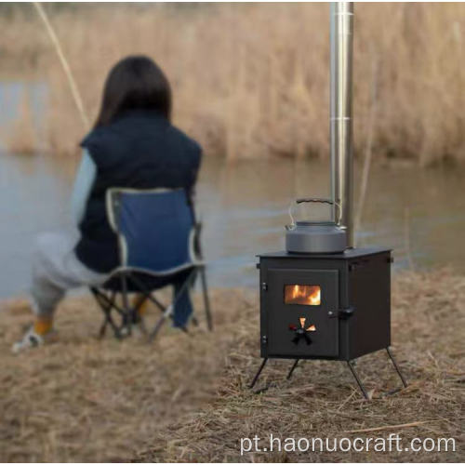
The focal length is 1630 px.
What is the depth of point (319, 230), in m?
4.039
